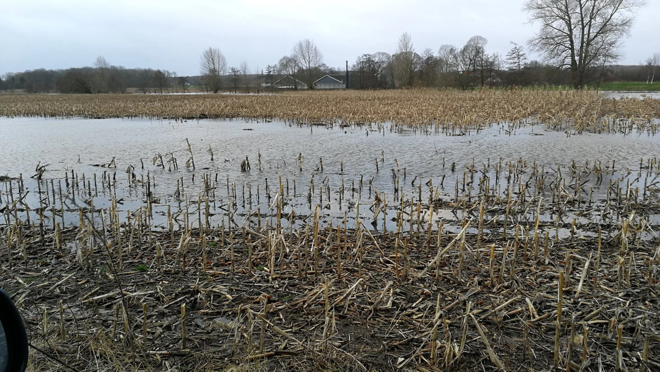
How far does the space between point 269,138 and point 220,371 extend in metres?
13.9

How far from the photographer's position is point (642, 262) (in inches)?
191

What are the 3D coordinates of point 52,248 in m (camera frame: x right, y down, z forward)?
(-3.48, 0.78, 5.57)

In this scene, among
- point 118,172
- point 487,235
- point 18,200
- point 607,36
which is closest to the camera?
point 487,235

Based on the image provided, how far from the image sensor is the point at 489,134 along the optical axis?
17.2 m

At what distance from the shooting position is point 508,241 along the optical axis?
18.1ft

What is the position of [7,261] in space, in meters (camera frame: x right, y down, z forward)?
(-3.77, 0.88, 5.18)

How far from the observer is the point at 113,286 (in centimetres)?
449

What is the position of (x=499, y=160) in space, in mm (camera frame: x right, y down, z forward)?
(4395, -669, 11461)

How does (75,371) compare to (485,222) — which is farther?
(485,222)

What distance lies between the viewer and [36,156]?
43.2ft

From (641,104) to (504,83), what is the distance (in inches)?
1068

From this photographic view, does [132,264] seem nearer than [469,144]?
Yes

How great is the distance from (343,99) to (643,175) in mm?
28031

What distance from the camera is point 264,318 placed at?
3604 millimetres

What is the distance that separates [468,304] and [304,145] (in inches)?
466

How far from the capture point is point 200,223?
5930 mm

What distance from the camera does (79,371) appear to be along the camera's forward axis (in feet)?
10.2

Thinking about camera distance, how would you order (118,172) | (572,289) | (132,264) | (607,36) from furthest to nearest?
(607,36), (118,172), (132,264), (572,289)

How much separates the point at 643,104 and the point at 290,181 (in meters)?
22.8

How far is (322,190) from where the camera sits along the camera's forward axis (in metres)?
9.07

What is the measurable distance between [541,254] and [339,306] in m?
2.60

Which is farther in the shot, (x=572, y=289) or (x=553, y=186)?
(x=553, y=186)
